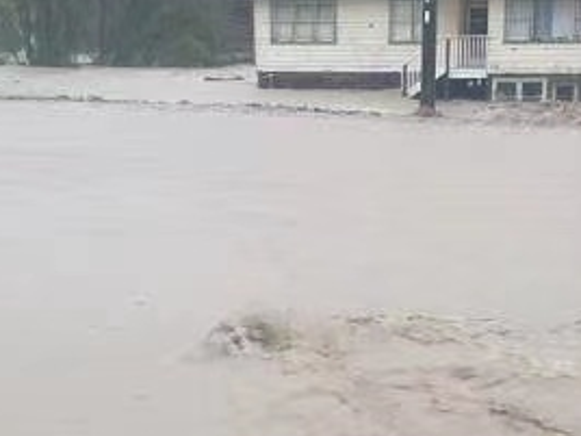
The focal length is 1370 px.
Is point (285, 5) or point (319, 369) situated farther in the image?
point (285, 5)

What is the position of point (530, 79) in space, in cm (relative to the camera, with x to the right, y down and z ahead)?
(637, -369, 3644)

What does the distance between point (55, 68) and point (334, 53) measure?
727 inches

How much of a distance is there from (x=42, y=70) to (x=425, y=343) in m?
46.7

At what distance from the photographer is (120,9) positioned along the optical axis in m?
57.2

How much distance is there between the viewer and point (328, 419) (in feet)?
20.7

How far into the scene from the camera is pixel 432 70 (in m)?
31.3

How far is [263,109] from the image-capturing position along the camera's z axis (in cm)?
3131

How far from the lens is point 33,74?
49506 millimetres

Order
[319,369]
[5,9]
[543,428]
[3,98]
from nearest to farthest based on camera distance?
[543,428], [319,369], [3,98], [5,9]

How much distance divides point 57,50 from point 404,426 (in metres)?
51.4

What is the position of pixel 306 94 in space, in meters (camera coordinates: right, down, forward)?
(0.45, -3.36, 37.53)

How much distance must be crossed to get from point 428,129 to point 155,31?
1297 inches

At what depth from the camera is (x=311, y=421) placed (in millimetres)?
6276

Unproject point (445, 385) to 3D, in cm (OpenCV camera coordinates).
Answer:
(78, 84, 686)

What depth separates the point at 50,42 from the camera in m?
56.1

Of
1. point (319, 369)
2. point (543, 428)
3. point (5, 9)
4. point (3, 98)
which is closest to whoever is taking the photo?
point (543, 428)

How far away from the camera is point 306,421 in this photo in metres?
6.28

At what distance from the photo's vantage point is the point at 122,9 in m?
57.2

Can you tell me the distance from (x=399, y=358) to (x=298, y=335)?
85 cm

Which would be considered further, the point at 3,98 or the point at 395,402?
the point at 3,98

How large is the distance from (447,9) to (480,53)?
207cm
